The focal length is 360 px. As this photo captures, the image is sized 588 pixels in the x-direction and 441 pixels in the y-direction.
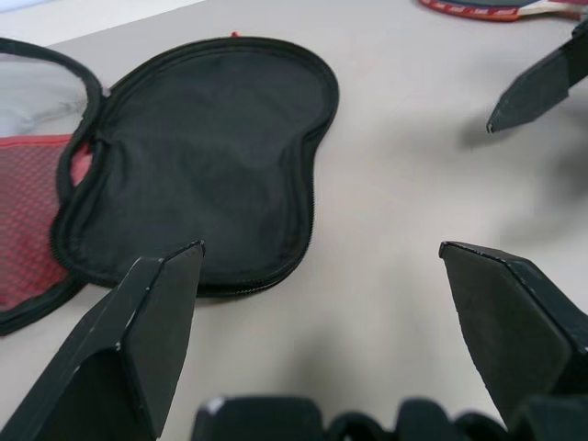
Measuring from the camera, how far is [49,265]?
190 mm

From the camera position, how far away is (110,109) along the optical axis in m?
0.276

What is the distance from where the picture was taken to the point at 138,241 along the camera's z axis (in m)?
0.195

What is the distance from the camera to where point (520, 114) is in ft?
0.637

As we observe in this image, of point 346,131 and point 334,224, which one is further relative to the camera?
point 346,131

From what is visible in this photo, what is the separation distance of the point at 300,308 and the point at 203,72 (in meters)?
0.249

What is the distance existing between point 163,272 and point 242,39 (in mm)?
335

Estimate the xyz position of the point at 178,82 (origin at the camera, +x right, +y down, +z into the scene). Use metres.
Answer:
(-0.101, -0.122, 0.312)

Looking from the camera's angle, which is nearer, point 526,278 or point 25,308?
point 526,278

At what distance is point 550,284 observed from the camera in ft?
0.227

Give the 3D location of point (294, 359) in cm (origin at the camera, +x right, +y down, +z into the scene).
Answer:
(0.0, 5.6, 14.7)

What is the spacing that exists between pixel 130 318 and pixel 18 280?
168 mm

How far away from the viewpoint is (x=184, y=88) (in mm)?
303

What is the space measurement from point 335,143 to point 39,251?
7.46 inches

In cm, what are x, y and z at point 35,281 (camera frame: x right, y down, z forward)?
(-13.5, 3.1, 18.5)

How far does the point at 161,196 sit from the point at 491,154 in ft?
0.679

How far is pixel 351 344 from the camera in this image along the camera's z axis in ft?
0.482

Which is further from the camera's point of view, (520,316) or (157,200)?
(157,200)

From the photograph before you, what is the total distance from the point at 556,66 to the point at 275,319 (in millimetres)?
194

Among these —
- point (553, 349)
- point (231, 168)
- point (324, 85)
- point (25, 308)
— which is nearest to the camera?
point (553, 349)

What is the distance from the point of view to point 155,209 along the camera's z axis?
0.691 ft

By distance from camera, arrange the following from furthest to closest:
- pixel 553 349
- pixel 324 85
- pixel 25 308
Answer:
pixel 324 85 > pixel 25 308 > pixel 553 349

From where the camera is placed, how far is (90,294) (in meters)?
0.180
